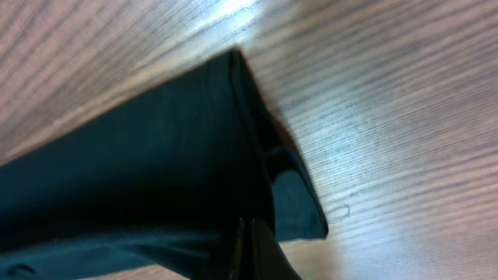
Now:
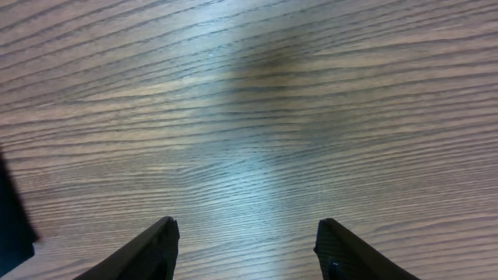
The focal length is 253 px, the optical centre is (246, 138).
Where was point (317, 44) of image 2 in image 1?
[129, 59]
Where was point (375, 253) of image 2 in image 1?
on the gripper
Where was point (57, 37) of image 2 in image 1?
out of view
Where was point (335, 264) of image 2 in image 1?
on the gripper
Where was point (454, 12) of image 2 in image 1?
out of view
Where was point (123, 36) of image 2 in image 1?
out of view
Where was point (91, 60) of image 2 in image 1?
out of view
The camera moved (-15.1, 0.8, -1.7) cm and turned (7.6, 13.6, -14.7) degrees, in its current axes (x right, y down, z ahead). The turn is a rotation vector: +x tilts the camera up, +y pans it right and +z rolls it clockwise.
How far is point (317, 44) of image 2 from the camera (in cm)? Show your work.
In image 1: (129, 59)
Lens distortion: small
Without the rotation = (129, 59) rotated by (-7.6, -13.6, 14.7) degrees = (77, 49)
Parallax in x = 77 − 317 = -240 px
Pixels from centre = 77 − 246 = -169 px
Depth = (focal length × move right − pixels from centre × move ahead) ÷ parallax = (253 × (-15.1) − (-169) × (-1.7)) ÷ (-240) = (-3820.3 − 287.3) ÷ (-240) = -4107.6 ÷ (-240) = 17.1 cm
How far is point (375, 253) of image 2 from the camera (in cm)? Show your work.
In image 1: it moves with the camera, so can't triangulate
Depth ≈ 6.5 cm
